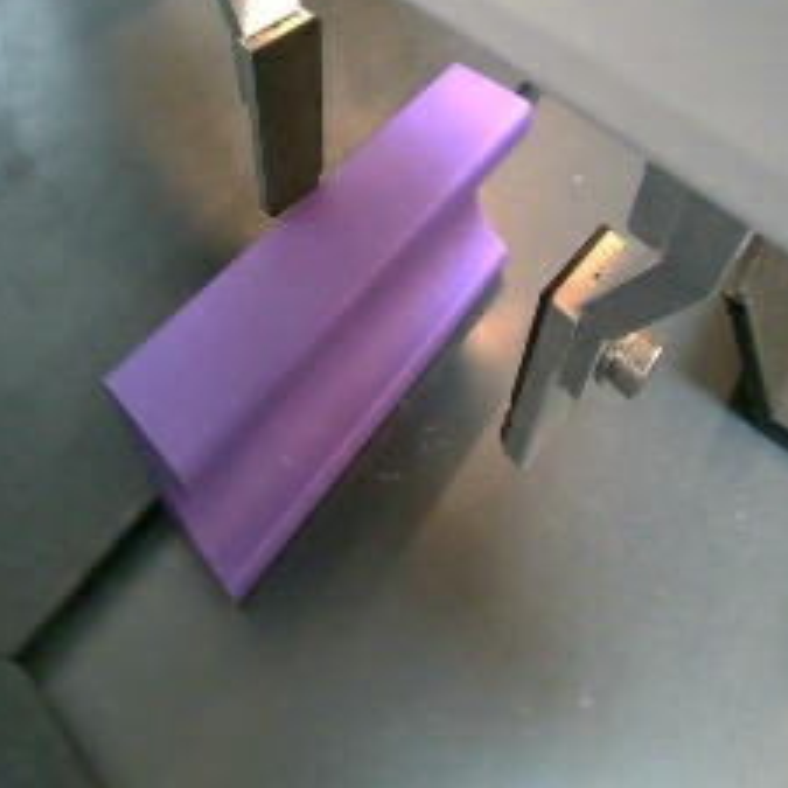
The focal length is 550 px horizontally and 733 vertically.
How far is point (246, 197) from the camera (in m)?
0.201
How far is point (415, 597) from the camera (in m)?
0.172
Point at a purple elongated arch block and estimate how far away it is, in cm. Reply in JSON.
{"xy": [250, 401], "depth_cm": 13.5}
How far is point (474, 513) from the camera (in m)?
0.184
